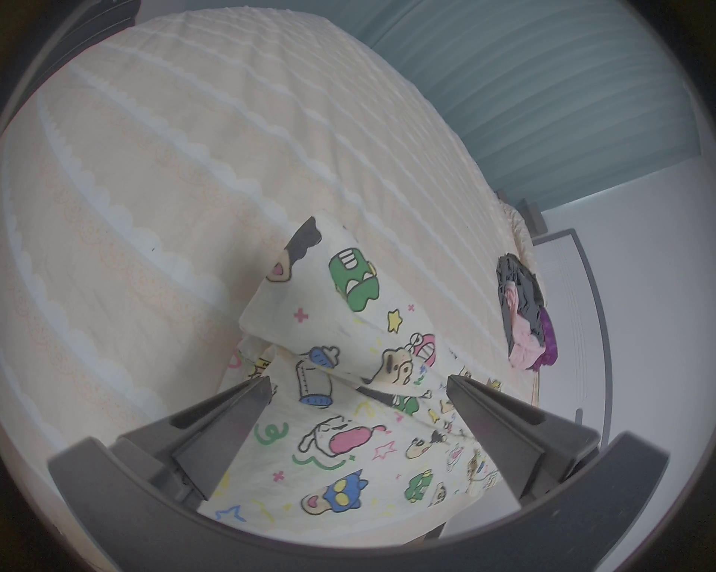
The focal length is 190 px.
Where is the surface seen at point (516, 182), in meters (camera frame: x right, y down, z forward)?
(1.220, -0.796, 1.109)

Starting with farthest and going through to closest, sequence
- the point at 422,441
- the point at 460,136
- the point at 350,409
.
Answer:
1. the point at 460,136
2. the point at 422,441
3. the point at 350,409

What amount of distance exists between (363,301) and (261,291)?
0.074 metres

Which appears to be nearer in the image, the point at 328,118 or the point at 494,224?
the point at 328,118

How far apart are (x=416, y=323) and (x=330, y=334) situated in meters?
0.099

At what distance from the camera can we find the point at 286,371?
107 millimetres

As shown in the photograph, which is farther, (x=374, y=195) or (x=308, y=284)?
(x=374, y=195)

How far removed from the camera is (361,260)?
14.9cm

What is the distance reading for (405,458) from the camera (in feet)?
0.460

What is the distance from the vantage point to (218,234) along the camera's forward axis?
0.367 feet

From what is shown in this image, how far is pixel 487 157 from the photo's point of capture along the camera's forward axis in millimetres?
1034

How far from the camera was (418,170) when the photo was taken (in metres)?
0.324

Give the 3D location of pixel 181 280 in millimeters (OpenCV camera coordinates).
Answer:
(-107, -3, 93)

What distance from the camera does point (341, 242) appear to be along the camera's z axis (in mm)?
141

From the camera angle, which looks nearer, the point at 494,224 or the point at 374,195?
the point at 374,195

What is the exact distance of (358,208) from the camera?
0.198 meters

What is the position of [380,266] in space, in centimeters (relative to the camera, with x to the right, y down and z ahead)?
(2.4, -2.0, 19.8)

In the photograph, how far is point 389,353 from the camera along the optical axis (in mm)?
136

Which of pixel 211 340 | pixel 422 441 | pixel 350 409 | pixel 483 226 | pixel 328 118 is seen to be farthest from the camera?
pixel 483 226

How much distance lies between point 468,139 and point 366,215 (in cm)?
138.5

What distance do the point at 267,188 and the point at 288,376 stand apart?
0.463 ft

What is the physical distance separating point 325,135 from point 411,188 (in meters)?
0.155

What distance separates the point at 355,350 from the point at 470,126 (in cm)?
149.4
